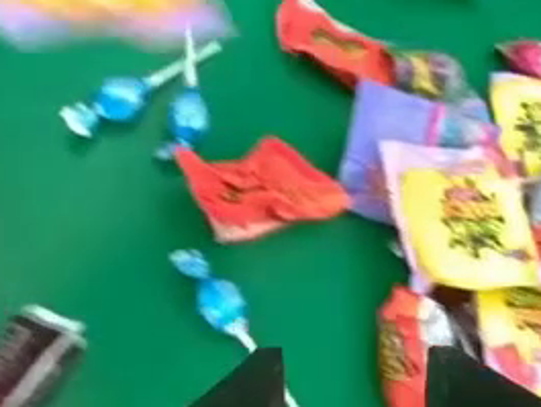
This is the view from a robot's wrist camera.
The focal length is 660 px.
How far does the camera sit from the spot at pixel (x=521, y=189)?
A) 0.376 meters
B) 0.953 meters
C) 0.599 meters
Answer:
A
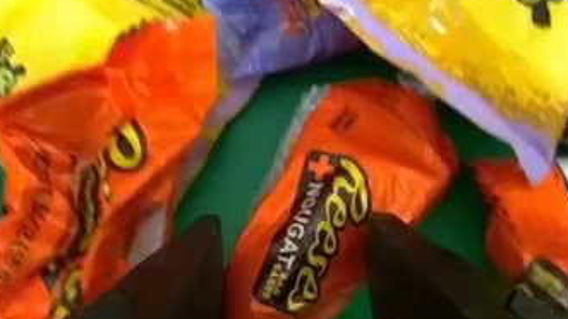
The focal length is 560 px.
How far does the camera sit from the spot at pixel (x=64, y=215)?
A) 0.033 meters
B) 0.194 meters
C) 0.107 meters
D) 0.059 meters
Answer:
C
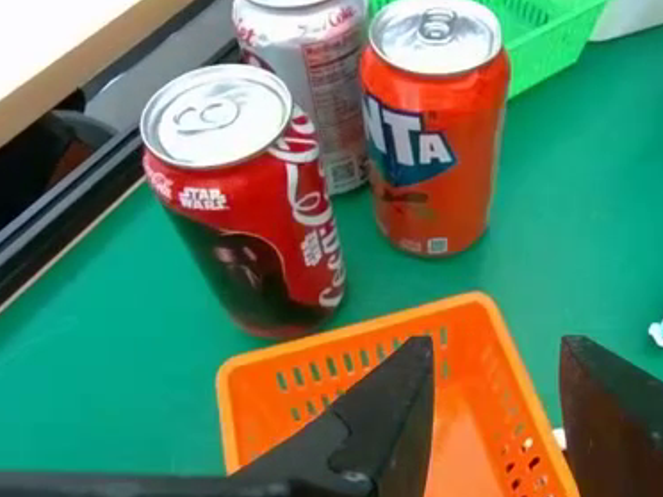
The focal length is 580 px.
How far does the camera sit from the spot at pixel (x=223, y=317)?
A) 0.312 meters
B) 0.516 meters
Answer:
A
